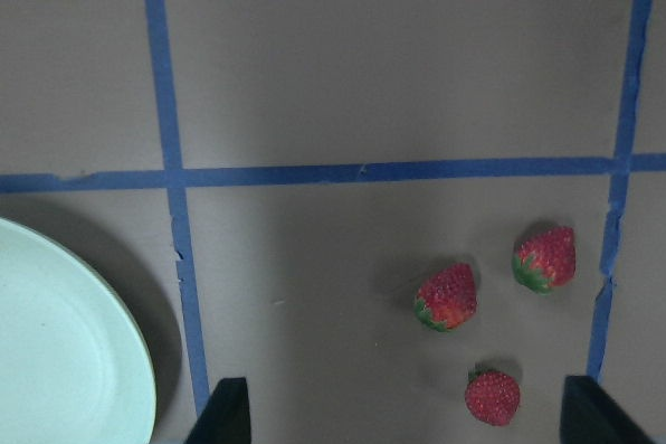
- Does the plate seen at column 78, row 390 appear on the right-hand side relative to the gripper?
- Nope
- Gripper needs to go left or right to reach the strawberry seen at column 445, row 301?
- Right
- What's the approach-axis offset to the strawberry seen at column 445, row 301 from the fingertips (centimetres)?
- 11.5 centimetres
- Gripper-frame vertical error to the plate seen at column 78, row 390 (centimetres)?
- Down by 6.2 centimetres
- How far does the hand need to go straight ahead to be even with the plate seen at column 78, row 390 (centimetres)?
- 13.0 centimetres
